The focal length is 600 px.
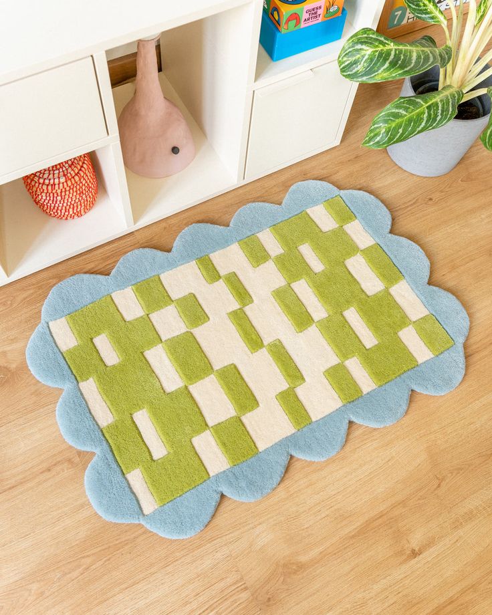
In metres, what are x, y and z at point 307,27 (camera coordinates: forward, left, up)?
(1.34, -0.14, 0.62)

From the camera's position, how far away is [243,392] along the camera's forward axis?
1385 millimetres

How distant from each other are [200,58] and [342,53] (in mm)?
374

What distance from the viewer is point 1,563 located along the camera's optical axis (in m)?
1.21

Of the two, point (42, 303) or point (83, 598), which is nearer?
point (83, 598)

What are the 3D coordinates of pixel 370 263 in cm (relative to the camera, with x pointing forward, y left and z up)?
(157, -32, 12)

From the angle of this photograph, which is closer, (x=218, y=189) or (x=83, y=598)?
(x=83, y=598)

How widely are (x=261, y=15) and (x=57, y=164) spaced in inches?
22.2

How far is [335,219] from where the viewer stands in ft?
5.32

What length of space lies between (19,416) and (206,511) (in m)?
0.47

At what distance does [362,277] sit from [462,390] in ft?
1.21

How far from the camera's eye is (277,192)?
5.45 ft

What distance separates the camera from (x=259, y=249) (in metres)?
1.56

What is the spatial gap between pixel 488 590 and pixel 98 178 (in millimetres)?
1321

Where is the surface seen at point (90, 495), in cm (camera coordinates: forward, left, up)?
(127, 33, -40)

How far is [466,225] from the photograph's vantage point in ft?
5.46

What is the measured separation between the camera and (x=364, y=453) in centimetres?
137

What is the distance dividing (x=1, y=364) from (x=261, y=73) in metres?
0.89

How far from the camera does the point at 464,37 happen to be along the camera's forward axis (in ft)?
4.53

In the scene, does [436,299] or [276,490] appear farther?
[436,299]

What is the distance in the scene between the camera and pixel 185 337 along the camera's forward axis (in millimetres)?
1433
